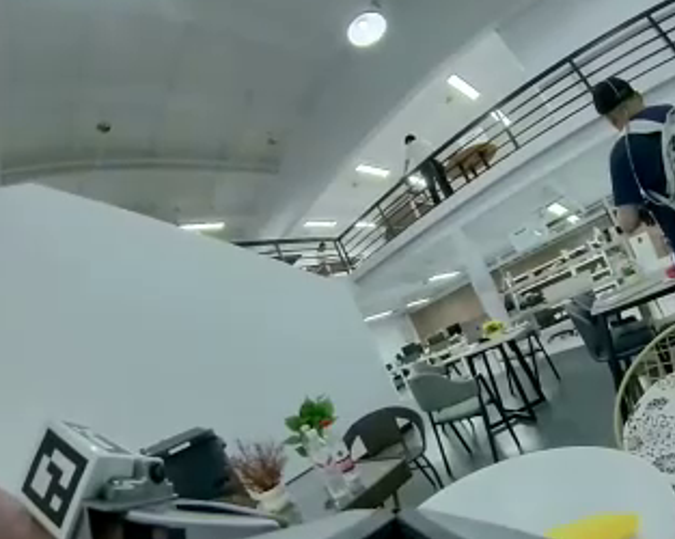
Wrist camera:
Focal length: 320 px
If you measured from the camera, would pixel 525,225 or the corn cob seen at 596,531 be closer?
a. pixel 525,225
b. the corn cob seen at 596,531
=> b
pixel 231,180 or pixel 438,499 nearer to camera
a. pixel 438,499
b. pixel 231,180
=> a
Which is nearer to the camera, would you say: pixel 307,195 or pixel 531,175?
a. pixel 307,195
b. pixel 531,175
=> b
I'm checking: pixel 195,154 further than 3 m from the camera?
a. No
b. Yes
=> b
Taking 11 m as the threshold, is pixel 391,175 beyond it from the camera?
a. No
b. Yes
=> a
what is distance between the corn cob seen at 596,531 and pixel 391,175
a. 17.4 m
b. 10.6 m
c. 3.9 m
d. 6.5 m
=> d
